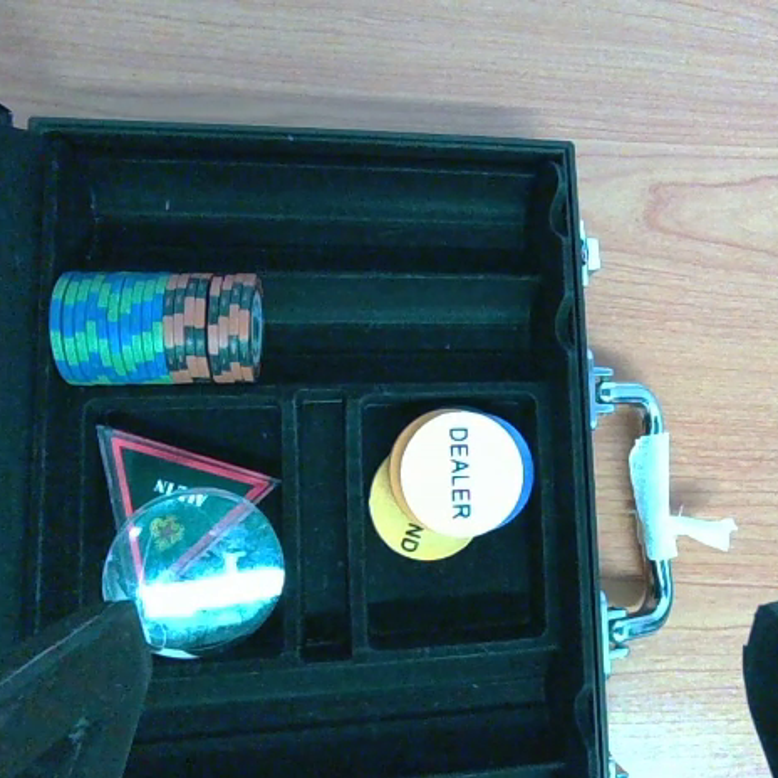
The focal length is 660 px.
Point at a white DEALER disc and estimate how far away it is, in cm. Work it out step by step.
Pixel: (460, 468)
Edges: (462, 411), (462, 537)
Span in the image = 537 - 411 = 126 px
Actual span ~ 4.7 cm
Distance = focal length * actual span / span in the image = 660 * 4.7 / 126 = 24.6 cm
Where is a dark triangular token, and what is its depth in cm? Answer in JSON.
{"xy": [143, 468], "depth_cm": 24.0}
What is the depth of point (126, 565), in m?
0.232
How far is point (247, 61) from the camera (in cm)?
27.6
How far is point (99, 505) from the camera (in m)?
0.236
